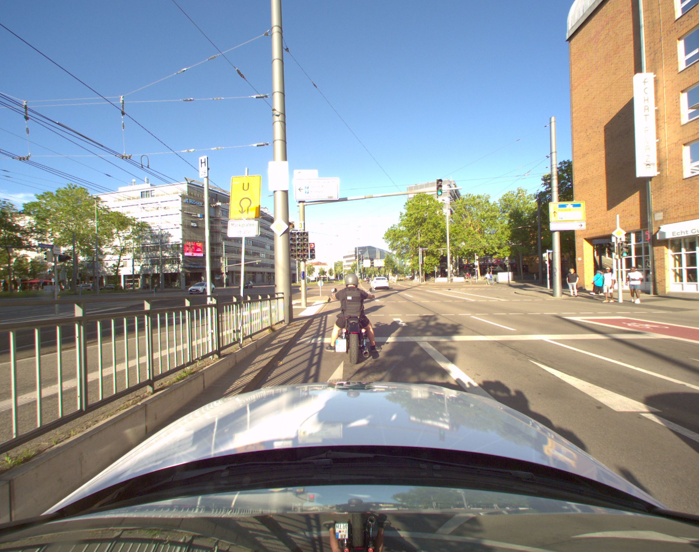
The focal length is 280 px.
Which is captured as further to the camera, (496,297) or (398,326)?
(496,297)

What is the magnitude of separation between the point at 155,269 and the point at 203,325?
7616cm

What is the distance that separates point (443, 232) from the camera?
6054cm

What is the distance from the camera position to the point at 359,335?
4.79 m

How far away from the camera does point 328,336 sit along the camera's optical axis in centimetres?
1436

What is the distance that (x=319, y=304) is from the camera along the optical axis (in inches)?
606

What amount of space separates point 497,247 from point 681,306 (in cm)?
5016

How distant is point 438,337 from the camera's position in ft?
23.1

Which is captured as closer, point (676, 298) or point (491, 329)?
point (491, 329)

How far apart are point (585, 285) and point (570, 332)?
18042mm

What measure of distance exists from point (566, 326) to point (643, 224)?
14.8 meters

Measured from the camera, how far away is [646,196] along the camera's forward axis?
54.5 ft

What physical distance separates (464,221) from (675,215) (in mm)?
51202

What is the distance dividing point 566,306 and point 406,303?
745 cm

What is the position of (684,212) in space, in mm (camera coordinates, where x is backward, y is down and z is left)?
(-14680, -3244, -17398)

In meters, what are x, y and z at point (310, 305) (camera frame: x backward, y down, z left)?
(-14.73, 1.55, 2.05)

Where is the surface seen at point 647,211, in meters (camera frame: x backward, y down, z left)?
(-16.59, -3.77, -17.50)

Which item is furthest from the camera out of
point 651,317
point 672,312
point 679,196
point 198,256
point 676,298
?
point 198,256

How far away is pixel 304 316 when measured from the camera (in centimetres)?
1087

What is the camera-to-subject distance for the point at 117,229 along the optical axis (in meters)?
56.3

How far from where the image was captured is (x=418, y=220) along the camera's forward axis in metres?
62.0

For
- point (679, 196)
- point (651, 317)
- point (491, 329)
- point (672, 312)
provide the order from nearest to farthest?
point (491, 329) → point (651, 317) → point (672, 312) → point (679, 196)
